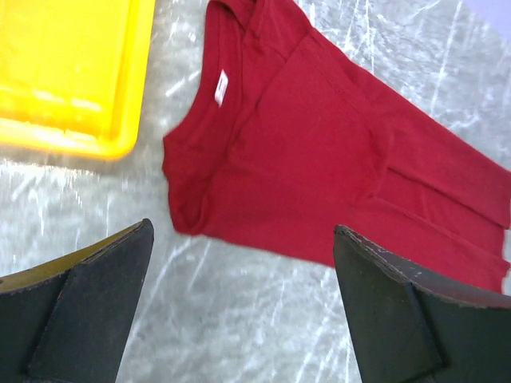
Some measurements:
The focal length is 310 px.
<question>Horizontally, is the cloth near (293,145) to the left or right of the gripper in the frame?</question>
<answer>right</answer>
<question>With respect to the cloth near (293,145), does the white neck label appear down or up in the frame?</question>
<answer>up</answer>
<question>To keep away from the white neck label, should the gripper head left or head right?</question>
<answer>right</answer>
